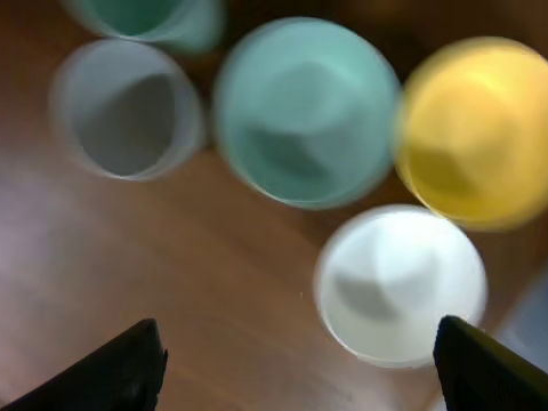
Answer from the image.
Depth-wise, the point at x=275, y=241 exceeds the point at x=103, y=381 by 242 millimetres.
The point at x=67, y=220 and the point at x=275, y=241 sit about 176 millimetres from each other.
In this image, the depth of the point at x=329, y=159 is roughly 293 millimetres.
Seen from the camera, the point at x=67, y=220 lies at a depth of 326 millimetres.
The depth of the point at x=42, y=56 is 306 millimetres.
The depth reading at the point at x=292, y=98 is 288 millimetres.
